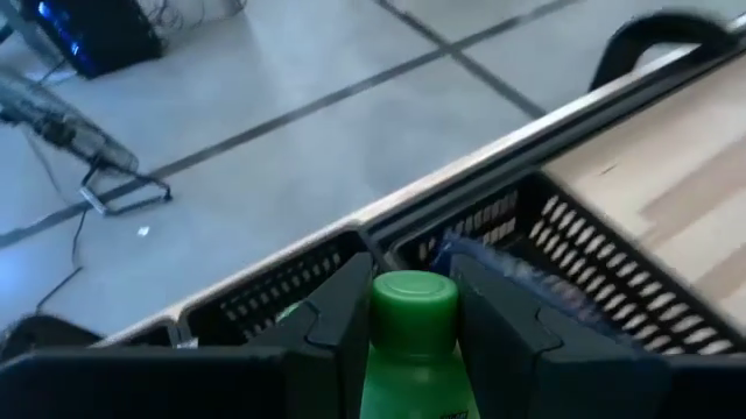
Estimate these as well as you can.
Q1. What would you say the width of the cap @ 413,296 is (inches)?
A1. Close to 0.8 in.

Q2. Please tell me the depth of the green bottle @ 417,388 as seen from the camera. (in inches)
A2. 3.3 in or so.

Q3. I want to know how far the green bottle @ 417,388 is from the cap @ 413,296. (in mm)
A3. It comes to 20 mm.

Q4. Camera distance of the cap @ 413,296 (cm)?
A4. 8.5 cm or so.

